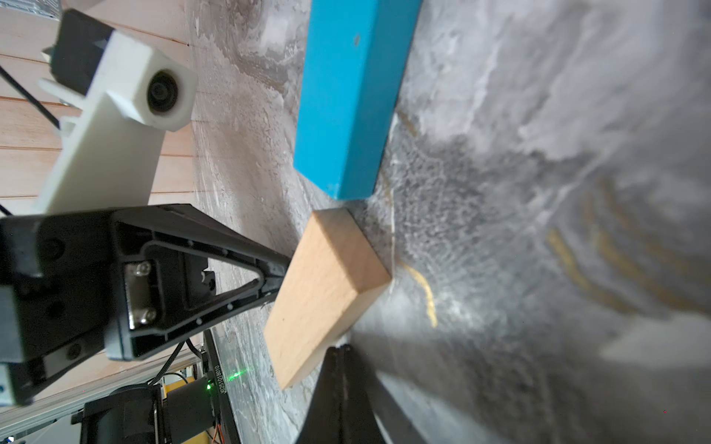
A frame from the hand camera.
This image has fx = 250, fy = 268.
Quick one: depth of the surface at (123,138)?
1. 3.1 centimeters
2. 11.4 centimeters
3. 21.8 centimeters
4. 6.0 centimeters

2. 11.4 centimeters

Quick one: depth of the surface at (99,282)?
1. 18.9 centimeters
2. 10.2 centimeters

2. 10.2 centimeters

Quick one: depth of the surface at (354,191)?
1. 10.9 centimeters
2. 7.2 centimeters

2. 7.2 centimeters

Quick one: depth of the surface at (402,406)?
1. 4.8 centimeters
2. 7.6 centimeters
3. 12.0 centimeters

2. 7.6 centimeters

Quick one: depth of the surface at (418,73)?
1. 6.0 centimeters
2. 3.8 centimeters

1. 6.0 centimeters

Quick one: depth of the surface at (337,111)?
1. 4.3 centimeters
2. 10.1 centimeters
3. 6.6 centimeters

3. 6.6 centimeters

